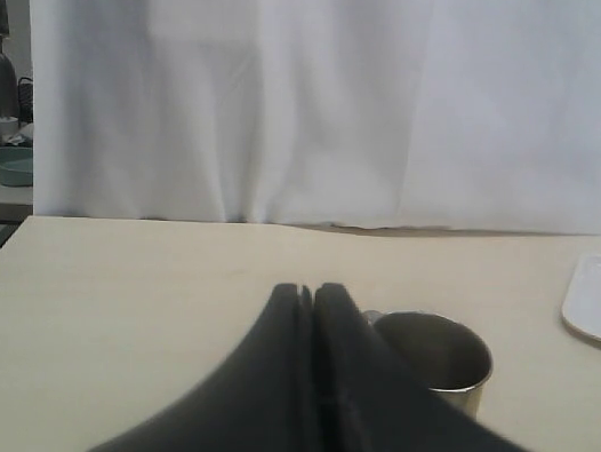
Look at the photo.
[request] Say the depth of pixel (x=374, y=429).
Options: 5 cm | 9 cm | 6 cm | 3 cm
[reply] 6 cm
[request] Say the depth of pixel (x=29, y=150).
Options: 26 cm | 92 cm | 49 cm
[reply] 92 cm
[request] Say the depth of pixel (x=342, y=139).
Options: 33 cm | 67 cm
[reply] 67 cm
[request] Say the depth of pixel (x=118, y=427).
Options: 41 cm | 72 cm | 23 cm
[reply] 41 cm
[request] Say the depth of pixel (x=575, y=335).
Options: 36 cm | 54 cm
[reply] 54 cm
